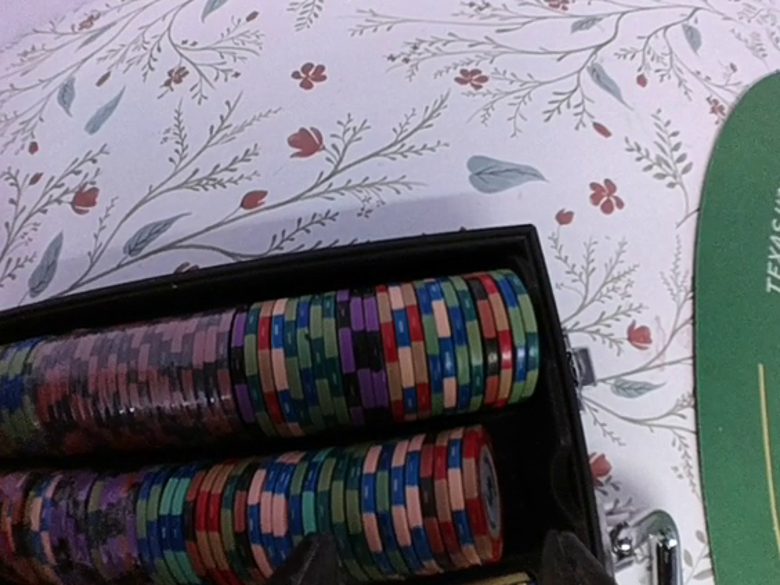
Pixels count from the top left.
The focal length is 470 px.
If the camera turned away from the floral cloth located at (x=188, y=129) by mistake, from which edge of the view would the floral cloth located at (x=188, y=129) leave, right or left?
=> left
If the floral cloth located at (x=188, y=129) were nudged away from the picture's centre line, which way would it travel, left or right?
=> left
